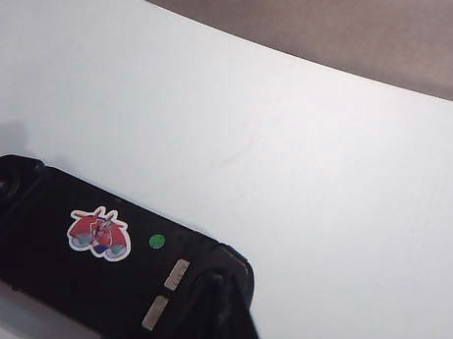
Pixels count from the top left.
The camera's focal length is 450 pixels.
Not the length, the width: how wide is the red cartoon sticker? I need it in centimetres.
=> Roughly 2.8 cm.
Need the red cartoon sticker's length. I need it in centimetres.
=> It's 4.2 cm long.
